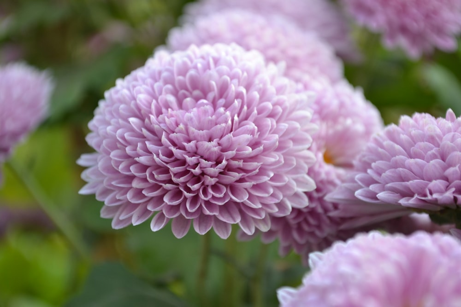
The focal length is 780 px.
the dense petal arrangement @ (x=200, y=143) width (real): 2.7 inches
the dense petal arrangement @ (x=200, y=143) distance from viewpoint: 8.6 inches
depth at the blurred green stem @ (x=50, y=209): 13.6 inches
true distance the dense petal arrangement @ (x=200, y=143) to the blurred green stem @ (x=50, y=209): 5.9 inches
